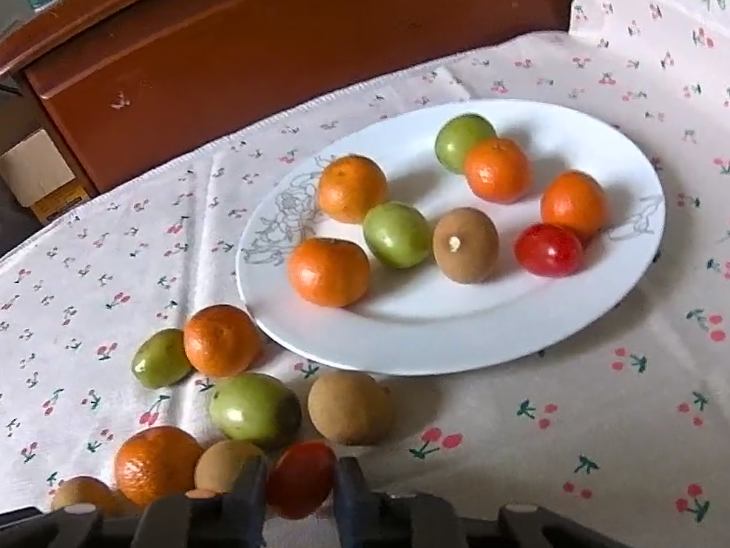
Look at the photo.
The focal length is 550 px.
Q: From the camera's viewpoint, should the red tomato located at (548, 251) be moved left or right to close the sideways gap to the green plum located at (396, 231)?
[A] right
[B] left
A: B
Q: With left and right reversed by mistake, which of the red tomato located at (548, 251) or the green plum would be picked as 'the one on the right'?
[A] the red tomato
[B] the green plum
A: B
Q: Sliding the cherry-print cloth located at (717, 425) straight sideways out of the frame, which way is the longer trip, right or left?
[A] left
[B] right
A: A
